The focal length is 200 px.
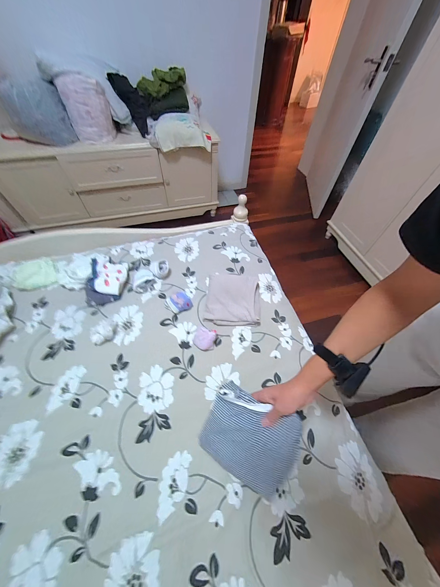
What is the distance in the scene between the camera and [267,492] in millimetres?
485

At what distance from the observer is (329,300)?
141.3cm

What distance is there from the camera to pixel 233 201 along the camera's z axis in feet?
6.654

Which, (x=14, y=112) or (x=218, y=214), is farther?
(x=218, y=214)

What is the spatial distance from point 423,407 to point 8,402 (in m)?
1.161

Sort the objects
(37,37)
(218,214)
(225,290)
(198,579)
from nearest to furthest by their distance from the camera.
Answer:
(198,579) → (225,290) → (37,37) → (218,214)

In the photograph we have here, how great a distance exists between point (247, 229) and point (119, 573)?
1155 mm

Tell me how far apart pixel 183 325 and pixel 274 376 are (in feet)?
1.132

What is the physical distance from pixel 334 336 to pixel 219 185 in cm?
223.0

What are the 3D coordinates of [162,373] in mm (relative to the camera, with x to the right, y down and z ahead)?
(-179, 250, 640)

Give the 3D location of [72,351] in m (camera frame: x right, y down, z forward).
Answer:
(-0.481, 0.188, 0.668)

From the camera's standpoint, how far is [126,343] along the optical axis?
692mm

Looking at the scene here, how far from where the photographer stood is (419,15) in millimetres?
1087

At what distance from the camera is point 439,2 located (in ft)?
3.512

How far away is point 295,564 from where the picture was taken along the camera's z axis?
42.5 centimetres

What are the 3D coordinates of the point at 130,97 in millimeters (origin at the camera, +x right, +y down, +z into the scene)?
(-541, -1187, 1238)

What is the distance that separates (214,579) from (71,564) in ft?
0.965

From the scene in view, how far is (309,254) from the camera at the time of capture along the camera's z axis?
1694mm

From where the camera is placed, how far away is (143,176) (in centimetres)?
145.9

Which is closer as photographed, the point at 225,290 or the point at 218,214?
the point at 225,290

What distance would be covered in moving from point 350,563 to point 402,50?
219.3 centimetres

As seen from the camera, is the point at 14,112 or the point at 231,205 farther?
the point at 231,205

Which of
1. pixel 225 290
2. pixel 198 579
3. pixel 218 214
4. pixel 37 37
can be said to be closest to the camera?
pixel 198 579
